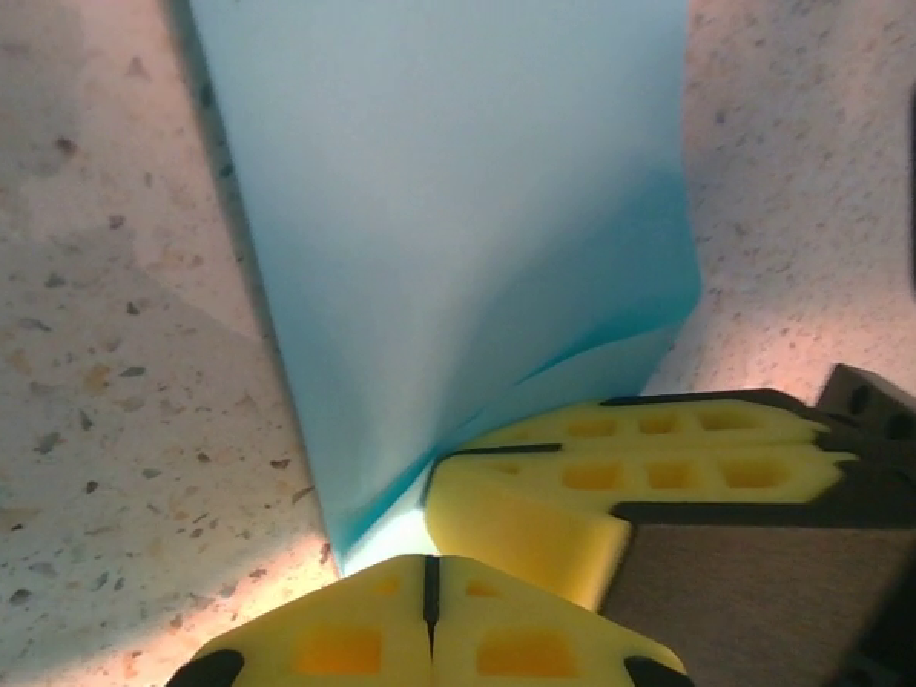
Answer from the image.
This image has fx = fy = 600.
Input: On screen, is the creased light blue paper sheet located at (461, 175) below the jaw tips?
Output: no
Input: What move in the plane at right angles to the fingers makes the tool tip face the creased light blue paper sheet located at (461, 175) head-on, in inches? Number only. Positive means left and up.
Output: (+0, +2)
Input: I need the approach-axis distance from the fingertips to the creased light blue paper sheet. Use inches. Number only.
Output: 1
